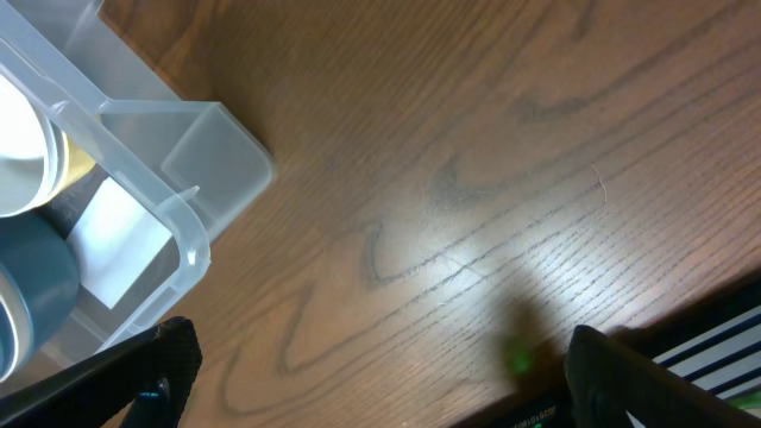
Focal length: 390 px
For the blue cup seen at (38, 262) to end up at the container seen at (170, 144), does it shift right or left?

right

With respect to the picture, does the container seen at (170, 144) head down or up to reach the blue cup seen at (38, 262)?

down

